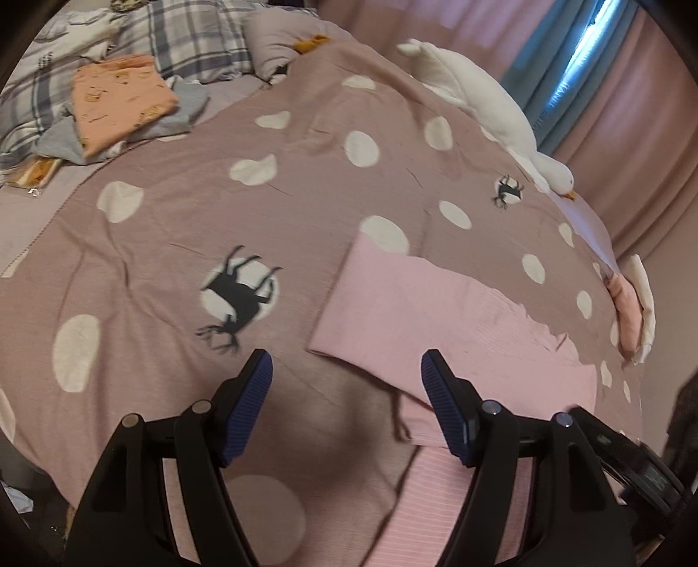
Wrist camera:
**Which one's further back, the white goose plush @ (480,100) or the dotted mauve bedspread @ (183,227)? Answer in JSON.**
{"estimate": "white goose plush"}

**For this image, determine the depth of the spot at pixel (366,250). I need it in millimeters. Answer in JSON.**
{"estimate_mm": 292}

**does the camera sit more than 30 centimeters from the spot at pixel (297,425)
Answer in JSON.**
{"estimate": false}

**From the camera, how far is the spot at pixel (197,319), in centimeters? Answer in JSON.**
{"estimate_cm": 19.0}

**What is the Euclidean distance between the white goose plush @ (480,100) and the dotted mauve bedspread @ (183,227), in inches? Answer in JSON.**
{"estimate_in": 26.5}

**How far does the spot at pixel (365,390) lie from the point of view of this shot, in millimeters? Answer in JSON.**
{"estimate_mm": 208}

